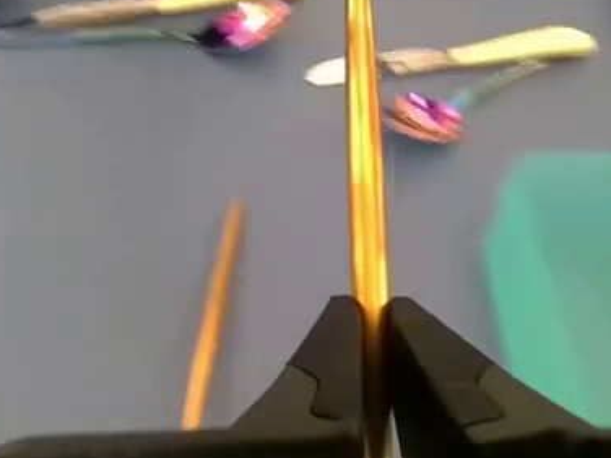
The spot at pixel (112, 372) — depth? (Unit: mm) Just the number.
260
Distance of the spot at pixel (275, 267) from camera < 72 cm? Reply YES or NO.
YES
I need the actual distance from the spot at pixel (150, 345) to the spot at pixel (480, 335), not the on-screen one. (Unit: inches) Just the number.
6.8
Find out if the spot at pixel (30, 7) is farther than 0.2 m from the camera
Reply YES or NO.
YES
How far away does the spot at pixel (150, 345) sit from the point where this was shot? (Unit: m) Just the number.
0.268
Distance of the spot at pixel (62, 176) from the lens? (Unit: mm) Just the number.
313
